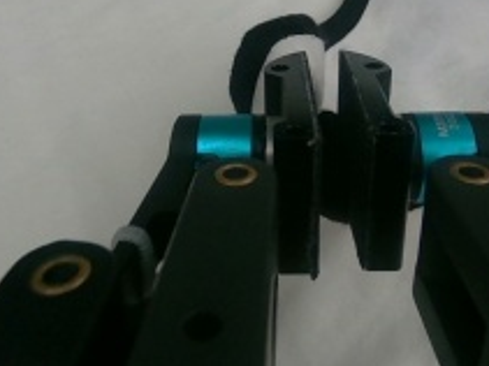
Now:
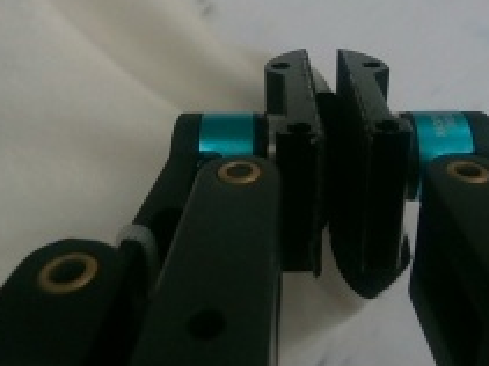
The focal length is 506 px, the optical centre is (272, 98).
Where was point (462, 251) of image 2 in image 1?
on the gripper
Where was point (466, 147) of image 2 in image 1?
on the gripper
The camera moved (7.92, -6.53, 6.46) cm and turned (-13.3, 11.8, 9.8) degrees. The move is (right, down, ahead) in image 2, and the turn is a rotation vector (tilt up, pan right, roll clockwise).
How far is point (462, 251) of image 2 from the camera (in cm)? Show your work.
Match in image 1: it moves with the camera, so can't triangulate
Depth by eye ≈ 6.2 cm
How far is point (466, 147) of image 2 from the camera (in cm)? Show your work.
Match in image 1: it moves with the camera, so can't triangulate
Depth by eye ≈ 8.4 cm
